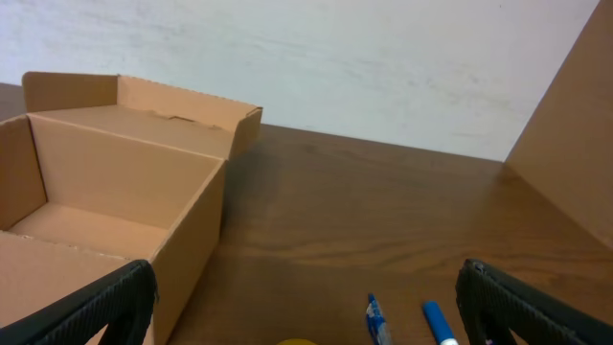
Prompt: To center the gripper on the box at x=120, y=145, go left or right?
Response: left

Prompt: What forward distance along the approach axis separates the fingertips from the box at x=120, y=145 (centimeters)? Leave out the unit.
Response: 19.8

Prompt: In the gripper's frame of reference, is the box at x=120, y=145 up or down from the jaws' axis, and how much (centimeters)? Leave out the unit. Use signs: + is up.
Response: -2.7

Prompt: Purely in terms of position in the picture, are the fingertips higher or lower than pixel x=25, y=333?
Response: higher

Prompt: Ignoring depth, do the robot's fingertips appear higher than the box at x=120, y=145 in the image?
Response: no

